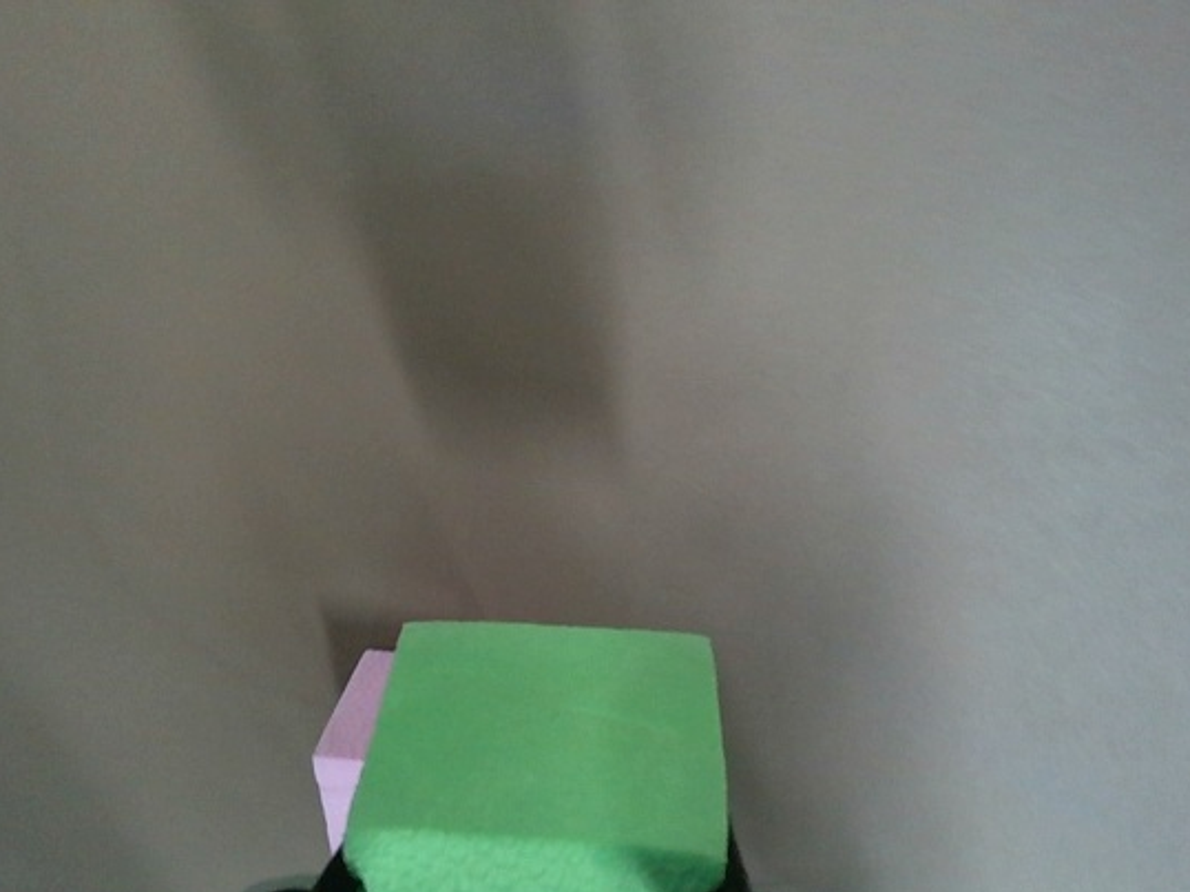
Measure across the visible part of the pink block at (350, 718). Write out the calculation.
Real size ≈ 6.1 cm
Endpoints: (323, 813), (369, 652)
Size in pixels = √((369 − 323)² + (813 − 652)²) = 167 px
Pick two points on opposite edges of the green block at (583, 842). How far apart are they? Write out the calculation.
Real size ≈ 5.3 cm
Endpoints: (346, 842), (724, 842)
Size in pixels = 724 − 346 = 378 px
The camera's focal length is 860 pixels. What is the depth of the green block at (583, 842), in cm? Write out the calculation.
Distance from the camera = focal length × real size ÷ size in pixels = 860 × 5.3 ÷ 378 = 12.1 cm
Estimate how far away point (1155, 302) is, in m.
0.225
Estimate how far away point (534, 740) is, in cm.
13.1
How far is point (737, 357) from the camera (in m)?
0.258
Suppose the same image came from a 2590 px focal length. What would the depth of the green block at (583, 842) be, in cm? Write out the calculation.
Distance from the camera = focal length × real size ÷ size in pixels = 2590 × 5.3 ÷ 378 = 36.3 cm
